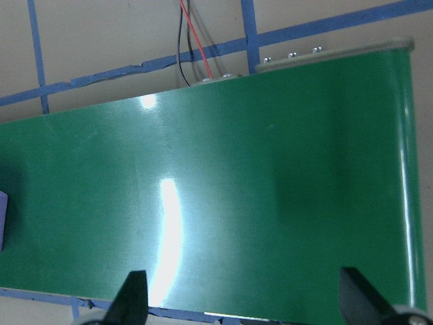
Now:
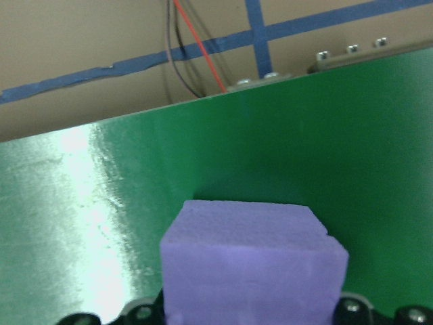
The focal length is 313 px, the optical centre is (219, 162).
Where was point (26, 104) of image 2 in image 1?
[84, 90]
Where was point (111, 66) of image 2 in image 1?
[140, 64]
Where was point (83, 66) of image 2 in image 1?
[122, 63]
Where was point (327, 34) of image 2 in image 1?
[311, 42]
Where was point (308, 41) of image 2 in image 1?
[294, 48]
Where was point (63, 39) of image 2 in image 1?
[110, 43]
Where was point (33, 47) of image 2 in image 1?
[91, 48]
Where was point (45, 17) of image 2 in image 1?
[101, 26]
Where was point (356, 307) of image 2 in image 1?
on the gripper
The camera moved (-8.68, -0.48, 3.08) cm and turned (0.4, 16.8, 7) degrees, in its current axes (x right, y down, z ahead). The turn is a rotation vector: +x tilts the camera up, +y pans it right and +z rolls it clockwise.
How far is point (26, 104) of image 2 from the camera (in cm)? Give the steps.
Match in image 1: (84, 90)
Lens distortion: small
Without the rotation = (84, 90) rotated by (-0.4, -16.8, -7) degrees = (-54, 105)
Disparity in x = -54 - 26 = -80 px
Pixels from centre = -54 - 219 = -273 px
Depth = (focal length · move right - pixels from centre · move ahead) / disparity = (313 · (-8.68) - (-273) · 3.08) / (-80) = (-2716.84 - (-840.84)) / (-80) = -1876 / (-80) = 23.4 cm
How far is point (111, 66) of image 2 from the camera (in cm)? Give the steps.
Match in image 1: (140, 64)
Lens distortion: small
Without the rotation = (140, 64) rotated by (-0.4, -16.8, -7) degrees = (18, 71)
Disparity in x = 18 - 111 = -93 px
Pixels from centre = 18 - 219 = -201 px
Depth = (focal length · move right - pixels from centre · move ahead) / disparity = (313 · (-8.68) - (-201) · 3.08) / (-93) = (-2716.84 - (-619.08)) / (-93) = -2097.76 / (-93) = 22.6 cm
